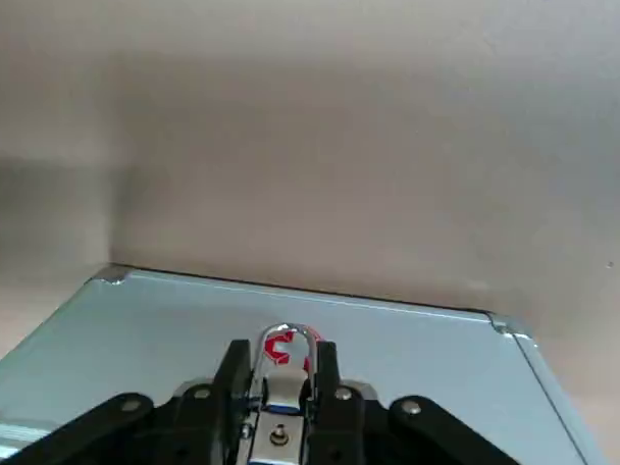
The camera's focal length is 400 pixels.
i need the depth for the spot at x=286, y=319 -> Roughly 200 mm from the viewpoint.
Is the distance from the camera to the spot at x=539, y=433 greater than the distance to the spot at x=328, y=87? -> No
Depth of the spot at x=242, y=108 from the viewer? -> Roughly 193 mm.
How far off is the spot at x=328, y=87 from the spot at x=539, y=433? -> Just about 169 mm.
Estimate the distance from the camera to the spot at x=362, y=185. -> That's 204 mm.
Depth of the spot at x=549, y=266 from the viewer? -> Depth: 214 mm.
